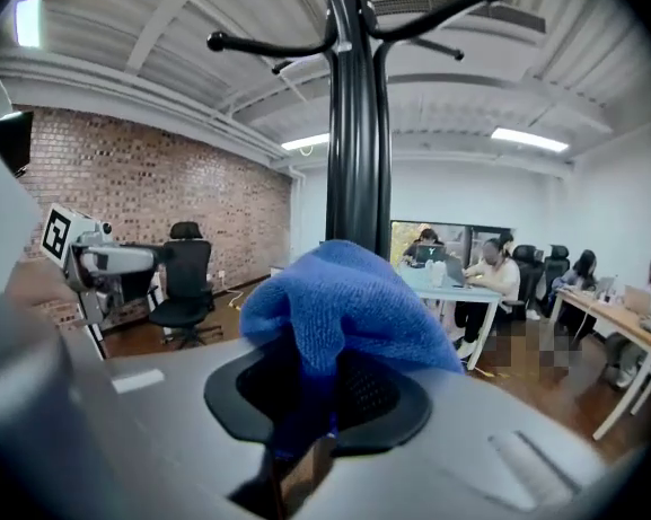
(1) Taking 6 feet as the threshold, is pixel <413, 225> beyond it from the camera?
Solution: yep
(2) Camera distance of pixel <457, 332>? [feet] Roughly is fine. Leave out the unit.
Solution: 5
(3) is pixel <204, 276> nearer to camera compared to pixel <416, 226>
Solution: yep
(4) Guess how far pixel <281, 132> is from the lens. [feet] Roughly is fine. Leave out the unit.
Solution: 8
(5) If I'm looking through this camera, how far away is pixel <407, 201>? [feet] Roughly is fine. Leave out the unit.
Solution: 10
